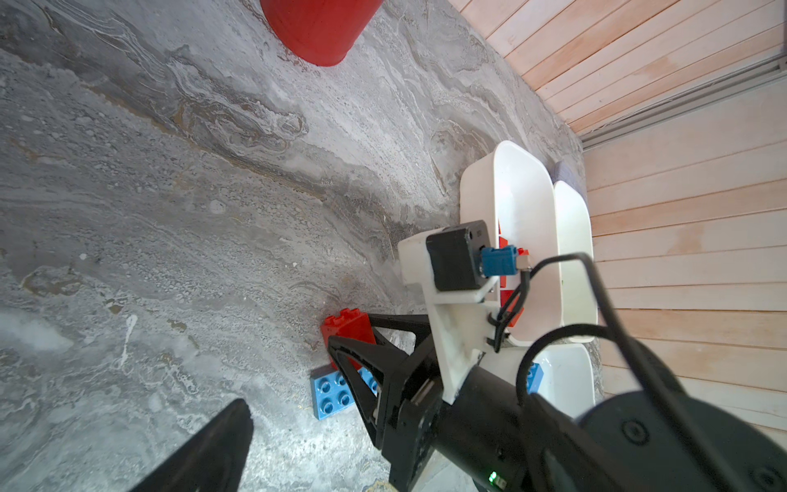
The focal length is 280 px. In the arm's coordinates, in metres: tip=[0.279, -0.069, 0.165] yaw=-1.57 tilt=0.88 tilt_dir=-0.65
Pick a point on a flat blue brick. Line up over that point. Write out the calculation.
Flat blue brick: pixel (330, 394)
Where the gripper would land: (264, 358)
Error right in the picture ≈ 0.054 m
Error up in the picture ≈ -0.031 m
Picture right, in the arm's axes = (cos(yaw), sin(yaw)) = (cos(-1.57), sin(-1.57)) = (0.001, -1.000)
Picture up, in the arm's axes = (-sin(yaw), cos(yaw)) = (1.000, 0.001)
Move = error right · picture right + error up · picture up = 0.054 · (0.001, -1.000) + (-0.031) · (1.000, 0.001) = (-0.031, -0.054) m
Target = tip + move = (0.279, -0.069) + (-0.031, -0.054) = (0.248, -0.123) m
Distance to move = √((-0.031)² + (-0.054)²) = 0.062 m
Lined up before the move (within 0.02 m)? 0.062 ≥ 0.02, so no
